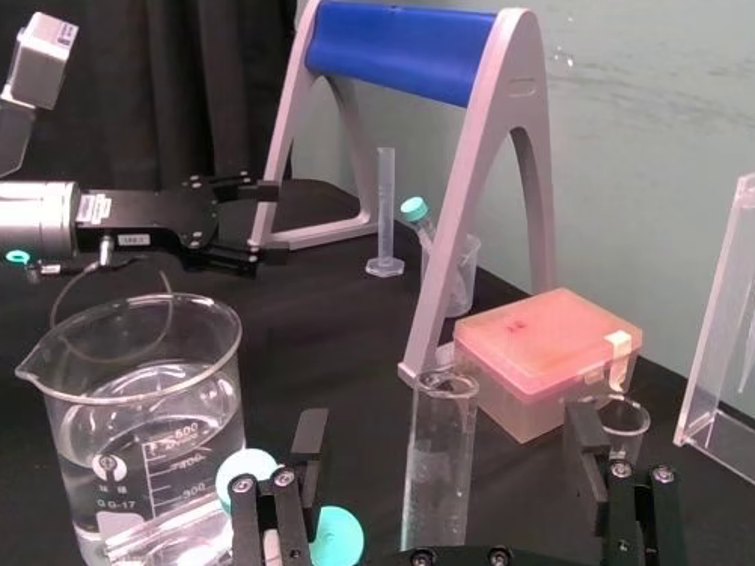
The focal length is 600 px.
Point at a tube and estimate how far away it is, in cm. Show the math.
Position in the image: (440, 456)
Edge pixels: (406, 456), (472, 462)
Apparent size = sqrt((472 - 406)^2 + (462 - 456)^2) = 66 px
Real size ≈ 1.9 cm
Distance = focal length * real size / apparent size = 600 * 1.9 / 66 = 17.3 cm
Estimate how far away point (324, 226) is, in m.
0.704
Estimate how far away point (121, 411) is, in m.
0.250
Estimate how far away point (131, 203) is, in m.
0.435
